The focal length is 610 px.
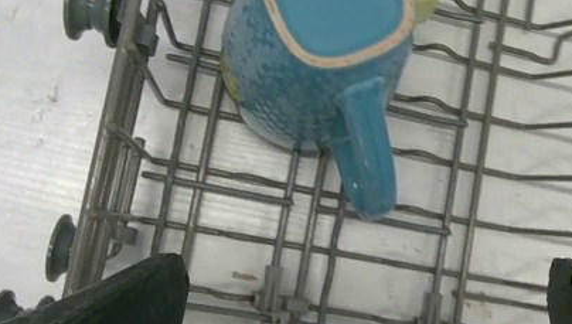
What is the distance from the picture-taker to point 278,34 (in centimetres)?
20.8

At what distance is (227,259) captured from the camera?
0.309 metres

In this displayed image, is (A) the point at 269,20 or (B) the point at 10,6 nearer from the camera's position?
(A) the point at 269,20

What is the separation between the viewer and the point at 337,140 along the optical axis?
255 mm

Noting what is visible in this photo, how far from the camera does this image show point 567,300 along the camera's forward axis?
0.401 feet

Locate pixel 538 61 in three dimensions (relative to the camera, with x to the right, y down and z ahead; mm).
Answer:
(143, -57, 332)

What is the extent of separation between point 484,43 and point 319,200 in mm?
128

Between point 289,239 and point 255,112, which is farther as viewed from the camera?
point 289,239

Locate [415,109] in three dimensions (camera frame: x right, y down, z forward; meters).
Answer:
(0.070, -0.028, 0.325)

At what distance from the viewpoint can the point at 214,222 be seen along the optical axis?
1.018ft

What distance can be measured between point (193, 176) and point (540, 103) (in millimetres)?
192

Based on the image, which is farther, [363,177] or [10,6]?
[10,6]

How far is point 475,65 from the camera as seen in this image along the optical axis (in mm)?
326

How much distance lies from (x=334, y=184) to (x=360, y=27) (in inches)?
4.78

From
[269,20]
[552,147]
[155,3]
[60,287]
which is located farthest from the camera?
[552,147]

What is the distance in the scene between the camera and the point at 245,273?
1.014 feet

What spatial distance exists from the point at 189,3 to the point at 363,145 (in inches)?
5.44

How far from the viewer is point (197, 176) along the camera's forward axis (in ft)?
1.016

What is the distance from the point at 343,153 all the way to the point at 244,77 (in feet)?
0.165

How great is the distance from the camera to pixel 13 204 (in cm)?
30.9

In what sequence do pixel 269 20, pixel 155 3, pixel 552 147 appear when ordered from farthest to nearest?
pixel 552 147 > pixel 155 3 > pixel 269 20

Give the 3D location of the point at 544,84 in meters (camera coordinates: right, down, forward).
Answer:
(0.146, -0.045, 0.332)

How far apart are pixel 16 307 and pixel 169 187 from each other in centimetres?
9.6
